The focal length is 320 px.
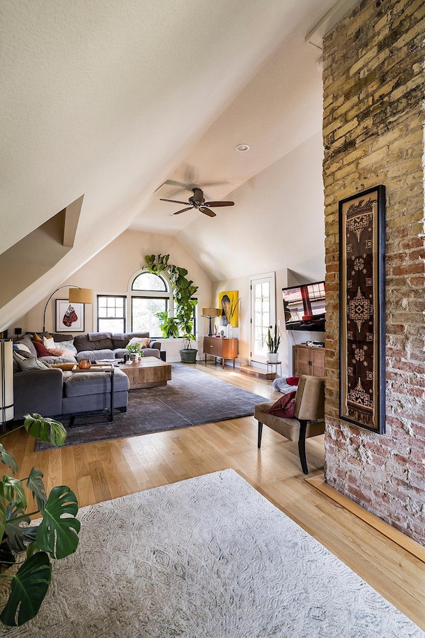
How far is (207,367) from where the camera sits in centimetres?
830

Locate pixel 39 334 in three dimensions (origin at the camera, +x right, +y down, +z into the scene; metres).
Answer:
(-3.79, 0.34, 6.96)

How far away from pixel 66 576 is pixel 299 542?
51.7 inches

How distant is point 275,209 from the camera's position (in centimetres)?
539

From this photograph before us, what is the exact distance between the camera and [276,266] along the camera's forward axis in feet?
21.9

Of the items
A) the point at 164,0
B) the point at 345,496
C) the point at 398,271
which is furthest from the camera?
the point at 345,496

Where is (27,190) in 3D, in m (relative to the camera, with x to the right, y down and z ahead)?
(-0.57, -0.40, 0.98)

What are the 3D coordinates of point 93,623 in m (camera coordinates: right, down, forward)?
(-0.53, 1.36, 1.42)

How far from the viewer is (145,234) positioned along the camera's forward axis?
8715 mm

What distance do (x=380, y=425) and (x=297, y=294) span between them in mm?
4179

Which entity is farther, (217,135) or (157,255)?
(157,255)

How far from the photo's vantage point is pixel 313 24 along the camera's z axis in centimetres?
235

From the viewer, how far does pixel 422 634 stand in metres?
1.35

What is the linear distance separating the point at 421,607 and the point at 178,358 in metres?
7.83

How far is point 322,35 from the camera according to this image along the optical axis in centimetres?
242

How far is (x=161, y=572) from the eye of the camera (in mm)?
1704

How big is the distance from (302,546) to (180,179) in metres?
4.90

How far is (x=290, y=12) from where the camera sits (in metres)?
1.93

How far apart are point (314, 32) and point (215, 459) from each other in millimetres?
3611

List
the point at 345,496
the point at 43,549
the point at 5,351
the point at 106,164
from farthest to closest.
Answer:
the point at 5,351
the point at 345,496
the point at 106,164
the point at 43,549

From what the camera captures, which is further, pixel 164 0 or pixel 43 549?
pixel 43 549

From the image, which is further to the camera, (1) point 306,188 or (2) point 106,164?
(1) point 306,188

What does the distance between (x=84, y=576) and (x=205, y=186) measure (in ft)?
17.2
